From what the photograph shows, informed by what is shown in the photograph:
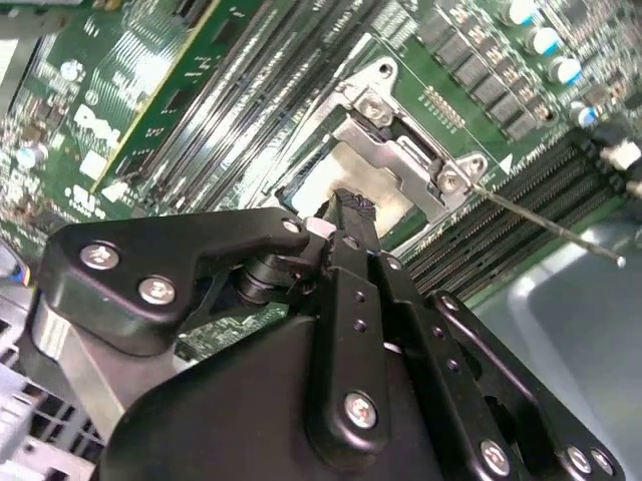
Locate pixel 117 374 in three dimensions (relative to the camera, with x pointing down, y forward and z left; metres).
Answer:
(0.022, 0.063, 0.032)

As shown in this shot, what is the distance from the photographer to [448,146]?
0.17 meters

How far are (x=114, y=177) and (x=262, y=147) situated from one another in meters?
0.06

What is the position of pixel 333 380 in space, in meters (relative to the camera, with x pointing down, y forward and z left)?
(0.023, 0.065, -0.002)

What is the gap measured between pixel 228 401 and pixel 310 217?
0.274ft

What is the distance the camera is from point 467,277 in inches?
7.78

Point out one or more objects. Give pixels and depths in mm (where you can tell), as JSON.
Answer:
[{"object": "cpu", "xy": [323, 177], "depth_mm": 168}, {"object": "thin lever rod", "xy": [560, 231]}]

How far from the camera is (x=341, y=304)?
8.5cm

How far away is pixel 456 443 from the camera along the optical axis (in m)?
0.07

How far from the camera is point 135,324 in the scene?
0.208 feet

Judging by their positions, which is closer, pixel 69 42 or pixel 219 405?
pixel 219 405

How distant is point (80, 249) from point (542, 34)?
155mm

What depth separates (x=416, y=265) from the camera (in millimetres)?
196

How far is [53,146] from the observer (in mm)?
176

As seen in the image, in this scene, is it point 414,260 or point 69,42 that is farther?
point 414,260

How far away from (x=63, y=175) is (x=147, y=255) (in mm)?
142

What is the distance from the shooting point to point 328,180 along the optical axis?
0.17 m

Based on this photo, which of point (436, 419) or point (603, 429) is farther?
point (603, 429)
